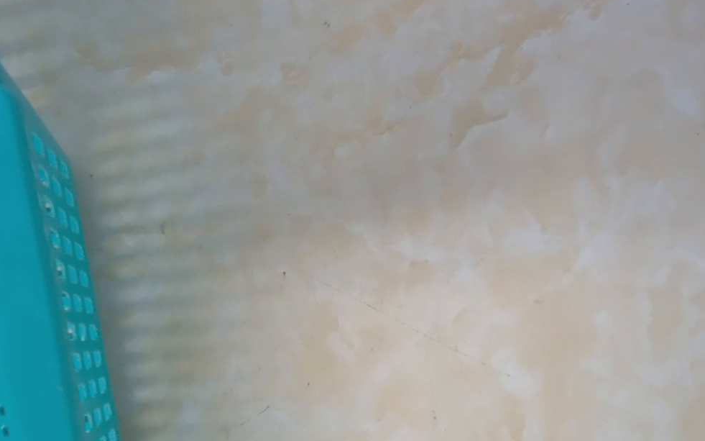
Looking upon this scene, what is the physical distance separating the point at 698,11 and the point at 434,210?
0.464 ft

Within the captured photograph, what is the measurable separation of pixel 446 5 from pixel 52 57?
177 mm

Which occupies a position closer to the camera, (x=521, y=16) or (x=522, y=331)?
(x=522, y=331)

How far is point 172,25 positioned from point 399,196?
0.124 metres

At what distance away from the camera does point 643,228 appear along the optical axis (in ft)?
0.731

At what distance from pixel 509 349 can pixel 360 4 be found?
15.8 centimetres

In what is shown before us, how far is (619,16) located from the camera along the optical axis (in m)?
0.236

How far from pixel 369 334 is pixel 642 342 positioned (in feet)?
0.406

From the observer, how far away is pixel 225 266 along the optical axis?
218 millimetres

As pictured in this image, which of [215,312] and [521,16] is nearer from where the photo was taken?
[215,312]

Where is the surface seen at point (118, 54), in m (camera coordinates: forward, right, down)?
(0.232, -0.105, -0.066)

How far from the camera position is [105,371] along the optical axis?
0.681 feet

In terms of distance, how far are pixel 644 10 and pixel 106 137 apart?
0.804 ft

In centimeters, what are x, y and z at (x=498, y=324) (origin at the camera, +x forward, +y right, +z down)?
(21.5, 6.6, 4.5)

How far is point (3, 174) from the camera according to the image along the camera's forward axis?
11.8 centimetres

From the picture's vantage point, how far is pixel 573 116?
0.230 meters

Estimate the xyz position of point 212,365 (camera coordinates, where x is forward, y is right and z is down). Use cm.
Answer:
(21.1, -6.4, 6.3)

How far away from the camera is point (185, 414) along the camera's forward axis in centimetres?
20.8

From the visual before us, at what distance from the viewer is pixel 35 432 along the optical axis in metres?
0.109

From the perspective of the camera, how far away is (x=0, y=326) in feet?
0.371
